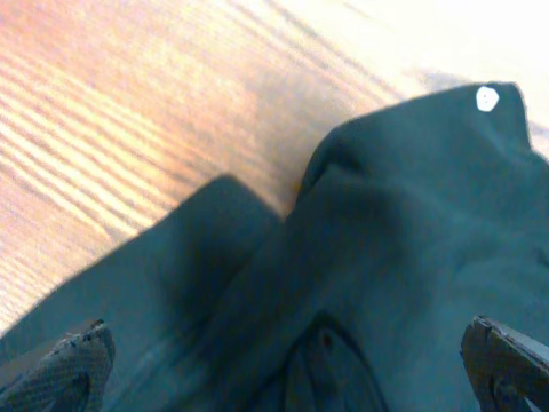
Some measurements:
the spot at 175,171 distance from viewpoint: 25 centimeters
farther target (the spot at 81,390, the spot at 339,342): the spot at 339,342
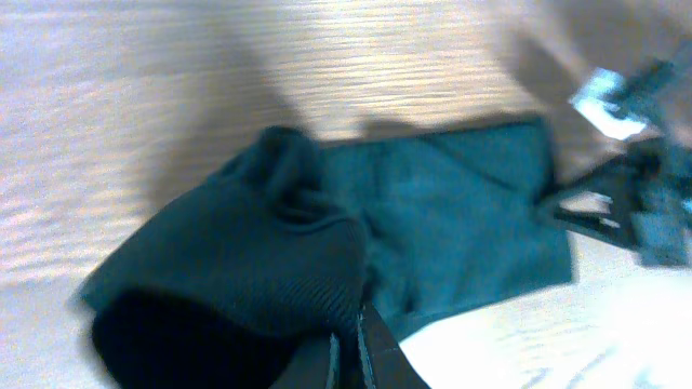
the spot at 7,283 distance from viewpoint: 25 centimeters
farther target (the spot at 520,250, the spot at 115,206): the spot at 520,250
